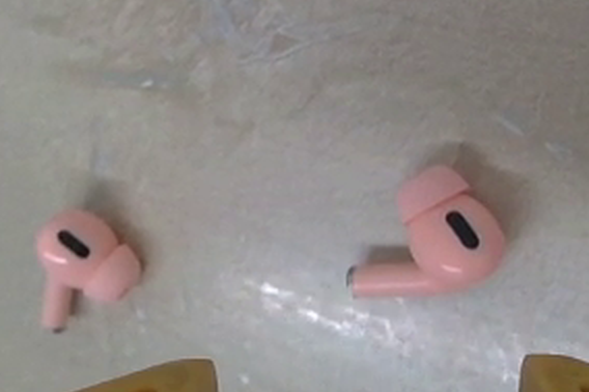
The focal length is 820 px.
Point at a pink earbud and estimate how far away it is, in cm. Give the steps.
Position in the image: (81, 252)
Edge pixels: (52, 220), (93, 297)
Span in pixels = sqrt((93 - 52)^2 + (297 - 220)^2) = 87 px
True span: about 1.8 cm
Distance from the camera = focal length * true span / span in pixels = 820 * 1.8 / 87 = 17.0 cm
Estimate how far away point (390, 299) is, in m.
0.155
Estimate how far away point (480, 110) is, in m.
0.143
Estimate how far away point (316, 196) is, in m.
0.158
